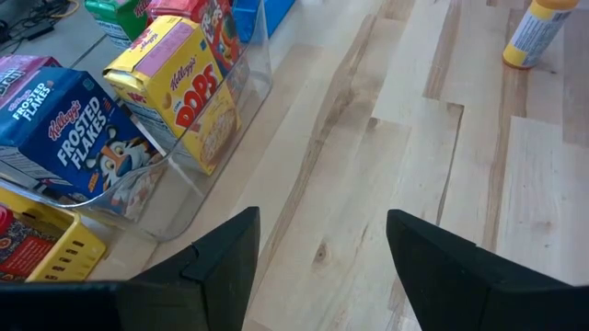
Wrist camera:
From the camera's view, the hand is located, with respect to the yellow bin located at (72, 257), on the right.
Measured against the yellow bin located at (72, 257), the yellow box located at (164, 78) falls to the right in the image.
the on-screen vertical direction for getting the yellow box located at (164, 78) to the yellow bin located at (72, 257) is down
